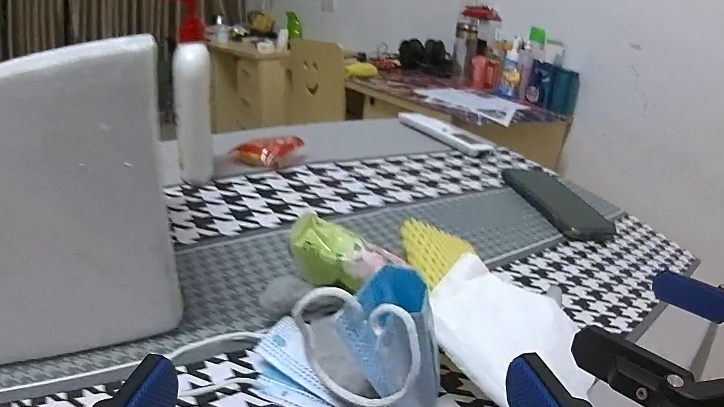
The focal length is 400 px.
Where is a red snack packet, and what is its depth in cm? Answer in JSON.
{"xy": [267, 150], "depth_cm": 44.2}
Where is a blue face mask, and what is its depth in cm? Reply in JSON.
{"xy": [361, 369], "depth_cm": 14.0}
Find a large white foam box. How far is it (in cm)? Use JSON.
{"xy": [19, 182], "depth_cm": 13.6}
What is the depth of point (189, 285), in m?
0.261
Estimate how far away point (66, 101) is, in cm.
13.2
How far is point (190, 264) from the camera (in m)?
0.281
